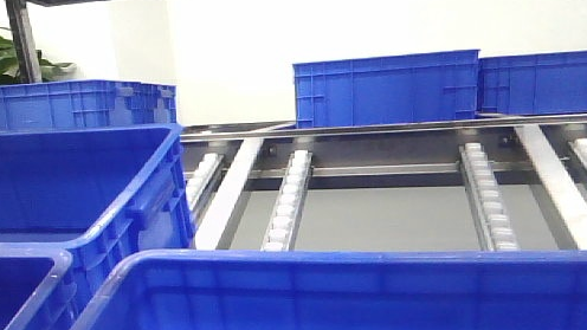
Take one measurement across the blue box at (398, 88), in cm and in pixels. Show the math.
True size ≈ 42.4 cm
Edges: (296, 95), (476, 84)
Size in the image = sqrt((476 - 296)^2 + (95 - 84)^2) = 180 px
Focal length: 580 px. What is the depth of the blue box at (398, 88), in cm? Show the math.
Depth = focal length * true size / size in the image = 580 * 42.4 / 180 = 136.6 cm
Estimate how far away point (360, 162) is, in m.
1.12
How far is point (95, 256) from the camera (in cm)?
54.9
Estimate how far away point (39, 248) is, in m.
0.52
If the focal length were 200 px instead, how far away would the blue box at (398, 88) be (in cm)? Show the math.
Depth = focal length * true size / size in the image = 200 * 42.4 / 180 = 47.1 cm
